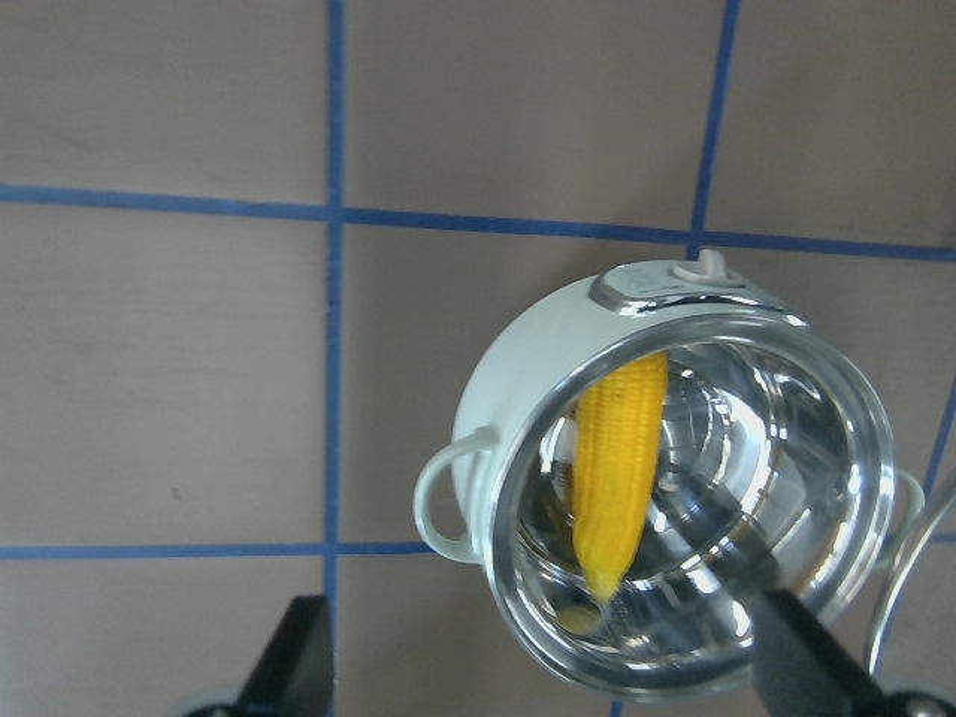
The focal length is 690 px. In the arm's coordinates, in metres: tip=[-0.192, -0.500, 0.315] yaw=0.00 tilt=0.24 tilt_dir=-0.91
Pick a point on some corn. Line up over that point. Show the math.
Corn: at (619, 411)
Going straight down, the gripper lands at: (428, 310)
Gap right in the image ≈ 0.101 m
Gap up in the image ≈ -0.044 m
Image right, in the arm's axes = (cos(yaw), sin(yaw)) = (cos(0.00), sin(0.00)) = (1.000, 0.000)
Image up, in the arm's axes = (-sin(yaw), cos(yaw)) = (0.000, 1.000)
Move = gap right * image right + gap up * image up = 0.101 * (1.000, 0.000) + (-0.044) * (0.000, 1.000) = (0.101, -0.044) m
New position = tip + move = (-0.192, -0.500) + (0.101, -0.044) = (-0.091, -0.544) m
Length of the move = sqrt(0.101^2 + (-0.044)^2) = 0.110 m
Already lined up (within 0.02 m)? 0.110 >= 0.02, so no
